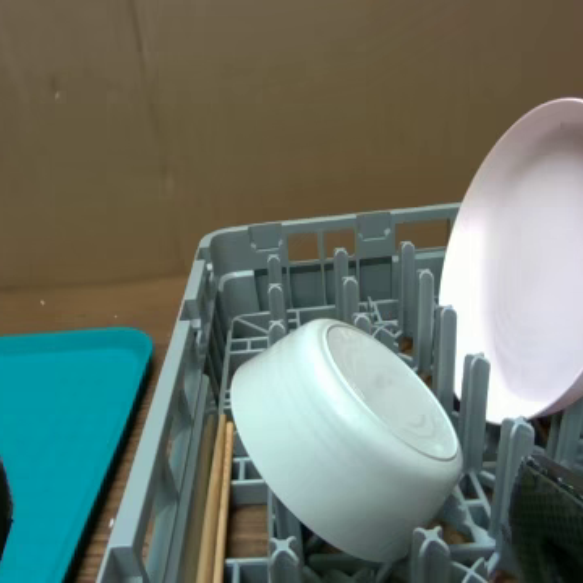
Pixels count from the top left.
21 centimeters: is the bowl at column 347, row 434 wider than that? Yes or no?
No
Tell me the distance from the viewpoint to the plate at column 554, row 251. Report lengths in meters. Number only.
0.301
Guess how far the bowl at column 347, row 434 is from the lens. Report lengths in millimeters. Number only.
208
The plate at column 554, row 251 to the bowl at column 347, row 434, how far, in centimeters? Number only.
18.2
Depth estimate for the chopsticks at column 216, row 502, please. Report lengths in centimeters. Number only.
29.2
